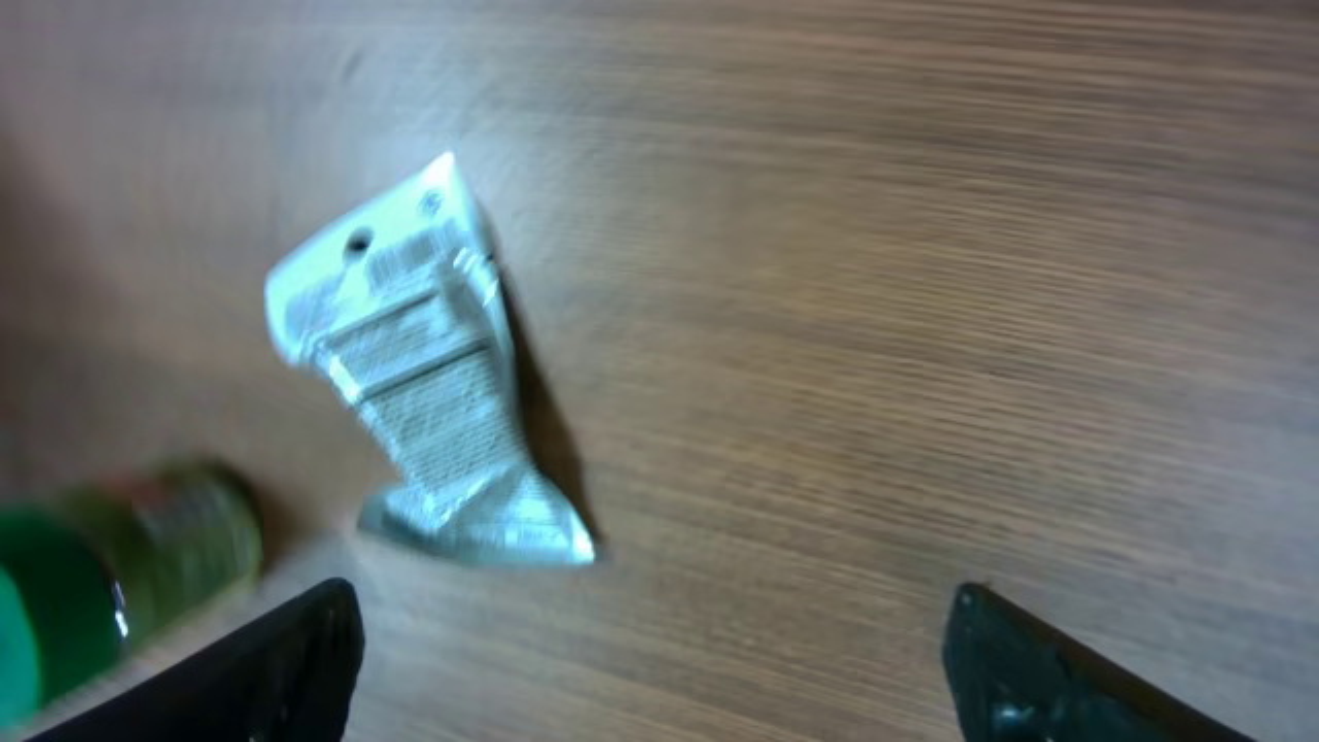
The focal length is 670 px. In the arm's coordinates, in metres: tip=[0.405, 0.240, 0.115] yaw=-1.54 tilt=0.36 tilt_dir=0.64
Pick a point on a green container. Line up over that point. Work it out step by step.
Green container: at (120, 555)
Going straight down, the gripper lands at: (736, 426)
Error right in the image ≈ -0.190 m
Error up in the image ≈ -0.041 m
Image right, in the arm's axes = (cos(yaw), sin(yaw)) = (cos(-1.54), sin(-1.54)) = (0.031, -1.000)
Image up, in the arm's axes = (-sin(yaw), cos(yaw)) = (1.000, 0.031)
Move = error right × image right + error up × image up = -0.190 × (0.031, -1.000) + (-0.041) × (1.000, 0.031) = (-0.047, 0.189) m
Target = tip + move = (0.405, 0.240) + (-0.047, 0.189) = (0.358, 0.429) m
Distance to move = √((-0.047)² + 0.189²) = 0.195 m
Lined up already (within 0.02 m)? 0.195 ≥ 0.02, so no
